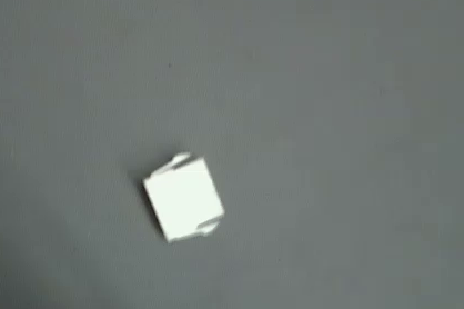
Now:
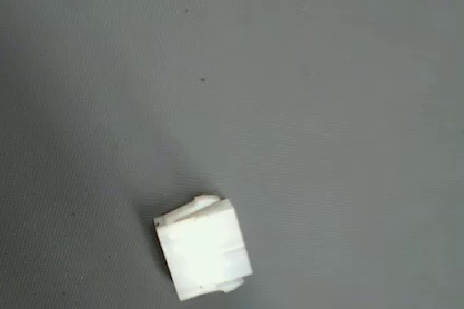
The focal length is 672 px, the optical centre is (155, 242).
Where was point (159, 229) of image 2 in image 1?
[146, 182]
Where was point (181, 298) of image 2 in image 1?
[168, 238]
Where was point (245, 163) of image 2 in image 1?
[209, 128]
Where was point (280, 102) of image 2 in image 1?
[228, 78]
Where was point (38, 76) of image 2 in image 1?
[41, 73]
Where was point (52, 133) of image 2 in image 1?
[56, 117]
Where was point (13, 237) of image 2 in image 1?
[32, 202]
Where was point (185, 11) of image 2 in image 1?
[147, 16]
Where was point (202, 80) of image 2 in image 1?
[166, 67]
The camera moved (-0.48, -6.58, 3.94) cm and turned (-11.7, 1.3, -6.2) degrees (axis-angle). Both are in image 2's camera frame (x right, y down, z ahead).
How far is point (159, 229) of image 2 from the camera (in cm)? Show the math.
Match in image 1: (146, 182)
Lens distortion: small
Corrected for the turn = (146, 182) rotated by (11.7, -1.3, 6.2) degrees = (144, 38)
Shift in y = 38 - 229 = -191 px
Pixels from centre = 38 - 242 = -204 px
Depth = (focal length * move down - pixels from centre * move ahead) / shift = (672 * (-6.58) - (-204) * 3.94) / (-191) = (-4421.76 - (-803.76)) / (-191) = -3618 / (-191) = 18.9 cm
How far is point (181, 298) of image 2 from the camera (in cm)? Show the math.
Match in image 1: (168, 238)
Lens distortion: small
Corrected for the turn = (168, 238) rotated by (11.7, -1.3, 6.2) degrees = (161, 100)
Shift in y = 100 - 298 = -198 px
Pixels from centre = 100 - 242 = -142 px
Depth = (focal length * move down - pixels from centre * move ahead) / shift = (672 * (-6.58) - (-142) * 3.94) / (-198) = (-4421.76 - (-559.48)) / (-198) = -3862.28 / (-198) = 19.5 cm
